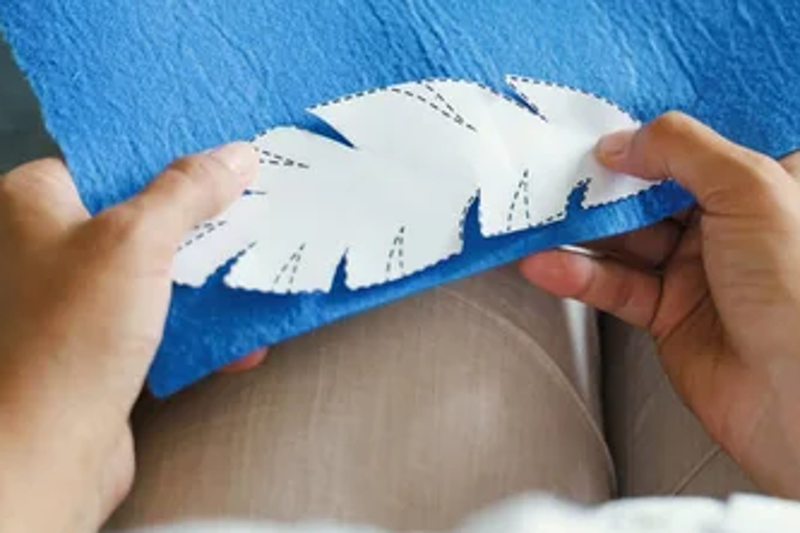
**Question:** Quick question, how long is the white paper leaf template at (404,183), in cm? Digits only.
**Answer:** 15.4

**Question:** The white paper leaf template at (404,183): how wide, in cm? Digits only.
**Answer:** 5.8

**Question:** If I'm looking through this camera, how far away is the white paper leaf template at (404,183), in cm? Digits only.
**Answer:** 59.8

